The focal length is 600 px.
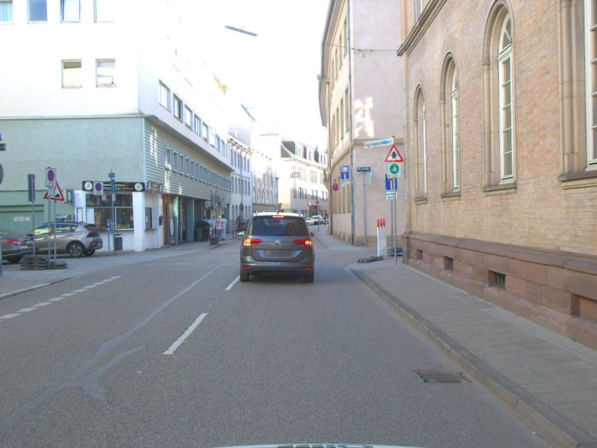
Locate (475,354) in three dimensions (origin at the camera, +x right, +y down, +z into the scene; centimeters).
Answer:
(194, 136, 660)

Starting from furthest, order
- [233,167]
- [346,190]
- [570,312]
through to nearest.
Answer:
[233,167] > [346,190] > [570,312]

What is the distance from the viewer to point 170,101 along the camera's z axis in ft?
120

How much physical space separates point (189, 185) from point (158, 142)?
8663 millimetres

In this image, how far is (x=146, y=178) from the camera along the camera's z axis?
96.6 feet

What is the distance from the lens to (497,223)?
983 centimetres

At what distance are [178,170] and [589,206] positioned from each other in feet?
104

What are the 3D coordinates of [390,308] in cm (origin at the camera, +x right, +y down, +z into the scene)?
(161, 142, 1060)

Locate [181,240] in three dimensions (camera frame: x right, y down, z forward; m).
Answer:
(-7.78, 1.02, 39.90)

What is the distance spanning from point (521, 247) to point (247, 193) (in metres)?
69.4

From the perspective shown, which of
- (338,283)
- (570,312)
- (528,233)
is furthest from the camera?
(338,283)

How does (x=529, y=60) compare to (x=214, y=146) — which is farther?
(x=214, y=146)

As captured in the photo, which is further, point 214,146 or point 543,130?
point 214,146

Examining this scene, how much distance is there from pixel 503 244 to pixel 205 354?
204 inches

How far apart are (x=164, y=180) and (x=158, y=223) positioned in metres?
2.30

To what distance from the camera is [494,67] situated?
10.2 m

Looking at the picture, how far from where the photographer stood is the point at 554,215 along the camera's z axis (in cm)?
768

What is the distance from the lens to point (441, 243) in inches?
529

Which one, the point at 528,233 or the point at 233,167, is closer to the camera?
the point at 528,233

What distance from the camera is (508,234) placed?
938 centimetres

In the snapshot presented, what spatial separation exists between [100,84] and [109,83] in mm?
742

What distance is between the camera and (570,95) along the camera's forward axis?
7173mm

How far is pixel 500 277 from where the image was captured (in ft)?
32.5
